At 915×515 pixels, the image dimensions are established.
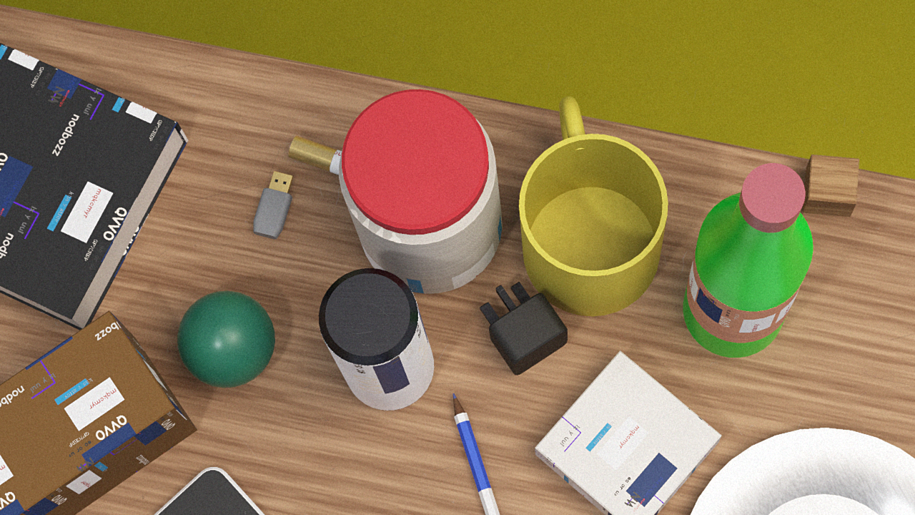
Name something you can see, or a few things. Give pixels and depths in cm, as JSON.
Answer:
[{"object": "block", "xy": [831, 185], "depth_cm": 113.7}, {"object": "ball", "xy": [226, 339], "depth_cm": 110.4}]

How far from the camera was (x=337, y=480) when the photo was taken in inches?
44.69

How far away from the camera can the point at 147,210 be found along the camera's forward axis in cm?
118.4

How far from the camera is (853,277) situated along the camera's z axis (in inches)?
45.28

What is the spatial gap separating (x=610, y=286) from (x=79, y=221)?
0.32 m

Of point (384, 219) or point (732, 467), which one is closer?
point (384, 219)

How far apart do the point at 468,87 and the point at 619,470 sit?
0.92m

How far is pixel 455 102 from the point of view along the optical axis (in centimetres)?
105.1

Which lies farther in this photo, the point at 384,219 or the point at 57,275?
the point at 57,275

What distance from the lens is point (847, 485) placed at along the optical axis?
1.11 metres

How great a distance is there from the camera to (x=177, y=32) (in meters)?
2.00

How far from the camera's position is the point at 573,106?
1.10m

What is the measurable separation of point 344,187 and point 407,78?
92.4 cm

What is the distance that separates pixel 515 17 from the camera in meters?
1.98

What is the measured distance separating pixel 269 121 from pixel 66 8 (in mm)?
885

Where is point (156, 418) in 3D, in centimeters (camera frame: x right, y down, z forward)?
(-16.7, 9.0, 107.8)

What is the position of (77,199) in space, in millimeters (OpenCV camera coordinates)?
(-226, -35, 1153)

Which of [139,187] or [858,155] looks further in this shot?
[858,155]
